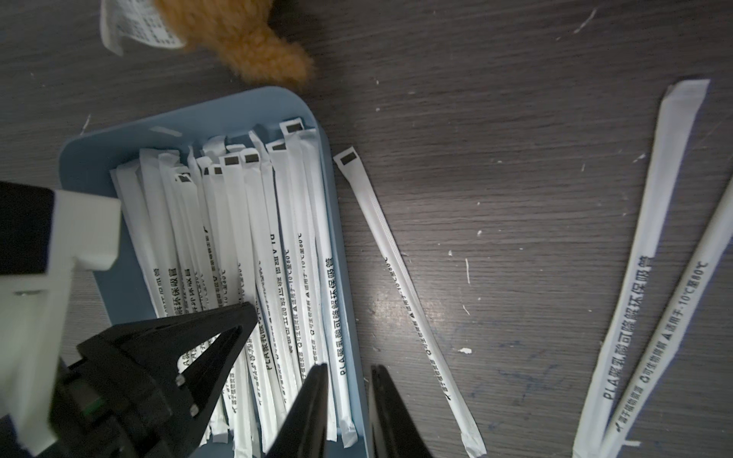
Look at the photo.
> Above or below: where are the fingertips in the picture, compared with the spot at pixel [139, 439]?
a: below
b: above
b
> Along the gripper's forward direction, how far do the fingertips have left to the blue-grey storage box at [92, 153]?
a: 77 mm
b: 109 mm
b
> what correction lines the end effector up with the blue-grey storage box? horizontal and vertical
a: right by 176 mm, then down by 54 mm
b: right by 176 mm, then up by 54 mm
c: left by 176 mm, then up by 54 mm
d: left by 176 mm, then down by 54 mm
c
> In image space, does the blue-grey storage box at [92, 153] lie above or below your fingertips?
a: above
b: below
a
